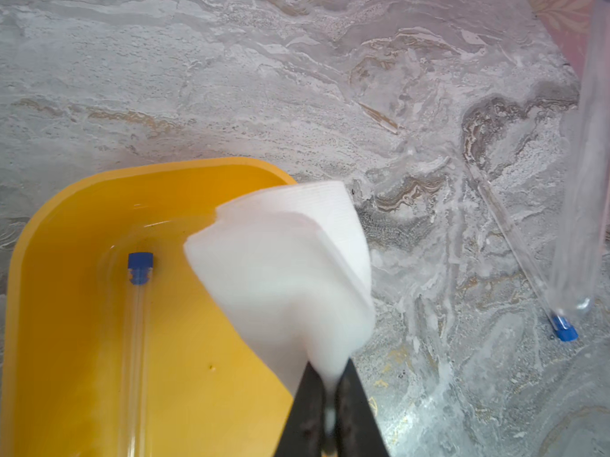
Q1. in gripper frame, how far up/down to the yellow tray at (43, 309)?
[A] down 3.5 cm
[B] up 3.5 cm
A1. A

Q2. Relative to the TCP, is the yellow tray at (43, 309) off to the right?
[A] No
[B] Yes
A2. A

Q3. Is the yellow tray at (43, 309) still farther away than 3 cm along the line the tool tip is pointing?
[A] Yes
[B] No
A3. A

